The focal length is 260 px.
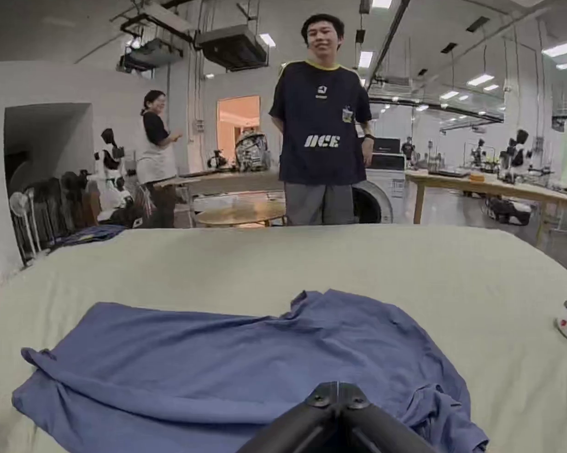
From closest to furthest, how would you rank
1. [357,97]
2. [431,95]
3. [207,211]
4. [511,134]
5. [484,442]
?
[484,442]
[357,97]
[207,211]
[511,134]
[431,95]

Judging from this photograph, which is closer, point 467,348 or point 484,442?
point 484,442

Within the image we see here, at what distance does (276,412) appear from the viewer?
0.809ft

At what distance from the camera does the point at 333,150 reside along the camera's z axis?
3.964 ft

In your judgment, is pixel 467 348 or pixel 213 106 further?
pixel 213 106

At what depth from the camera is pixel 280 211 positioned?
1886 mm

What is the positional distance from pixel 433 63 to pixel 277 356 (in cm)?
856.9

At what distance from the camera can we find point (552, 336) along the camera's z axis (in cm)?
25.5

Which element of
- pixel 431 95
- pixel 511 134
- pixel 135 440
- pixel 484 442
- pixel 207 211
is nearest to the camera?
pixel 484 442

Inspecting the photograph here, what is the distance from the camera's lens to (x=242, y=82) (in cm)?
591.3

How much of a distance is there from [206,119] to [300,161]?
5.947 metres

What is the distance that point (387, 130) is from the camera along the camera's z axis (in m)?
6.831

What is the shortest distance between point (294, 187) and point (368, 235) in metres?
0.531

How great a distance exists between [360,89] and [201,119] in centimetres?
590.1

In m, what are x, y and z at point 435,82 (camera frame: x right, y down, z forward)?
(4.112, -4.459, 6.107)

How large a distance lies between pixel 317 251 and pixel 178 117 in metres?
6.221

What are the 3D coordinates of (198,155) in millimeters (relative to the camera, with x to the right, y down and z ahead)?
(-2100, -1762, 6202)

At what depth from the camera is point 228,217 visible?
71.59 inches

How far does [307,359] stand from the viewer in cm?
33.0

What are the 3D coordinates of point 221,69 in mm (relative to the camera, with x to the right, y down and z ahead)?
(-1693, -3948, 5891)

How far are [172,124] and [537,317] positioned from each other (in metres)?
6.812

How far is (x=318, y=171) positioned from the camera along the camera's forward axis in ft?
3.982

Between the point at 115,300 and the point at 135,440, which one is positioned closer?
the point at 135,440
